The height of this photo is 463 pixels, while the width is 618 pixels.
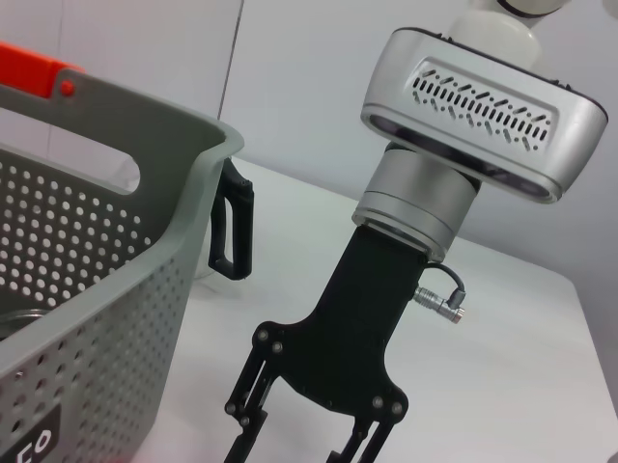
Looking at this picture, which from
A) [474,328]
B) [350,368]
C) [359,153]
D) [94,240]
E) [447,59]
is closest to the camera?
[447,59]

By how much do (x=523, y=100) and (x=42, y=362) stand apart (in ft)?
0.676

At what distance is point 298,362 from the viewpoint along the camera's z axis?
296 millimetres

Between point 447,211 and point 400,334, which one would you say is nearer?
point 447,211

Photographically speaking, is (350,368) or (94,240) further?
(94,240)

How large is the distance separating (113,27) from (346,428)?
0.470 metres

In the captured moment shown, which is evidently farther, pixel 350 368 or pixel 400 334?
pixel 400 334

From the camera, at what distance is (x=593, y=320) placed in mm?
912

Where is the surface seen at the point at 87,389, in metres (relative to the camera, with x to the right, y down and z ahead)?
(-0.085, 0.061, 0.235)

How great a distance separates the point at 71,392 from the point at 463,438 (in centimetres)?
32.8

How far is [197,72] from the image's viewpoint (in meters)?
0.832

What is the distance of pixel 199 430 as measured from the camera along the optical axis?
386mm

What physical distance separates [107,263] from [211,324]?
144mm

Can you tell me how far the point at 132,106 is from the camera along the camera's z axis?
0.341m

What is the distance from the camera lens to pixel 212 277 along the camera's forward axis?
57.6 centimetres

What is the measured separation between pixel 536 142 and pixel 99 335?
0.622ft

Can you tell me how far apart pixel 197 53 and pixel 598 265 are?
0.657 metres

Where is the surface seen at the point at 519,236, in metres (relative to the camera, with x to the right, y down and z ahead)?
(0.329, 0.002, 0.897)

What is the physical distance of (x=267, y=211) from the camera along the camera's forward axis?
77.6 centimetres

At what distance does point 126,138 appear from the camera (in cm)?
34.9

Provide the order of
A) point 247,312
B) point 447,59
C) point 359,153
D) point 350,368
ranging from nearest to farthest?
point 447,59
point 350,368
point 247,312
point 359,153

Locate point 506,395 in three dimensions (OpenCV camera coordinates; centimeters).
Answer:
(18.1, 14.4, 52.9)

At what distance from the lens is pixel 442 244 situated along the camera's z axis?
286 millimetres
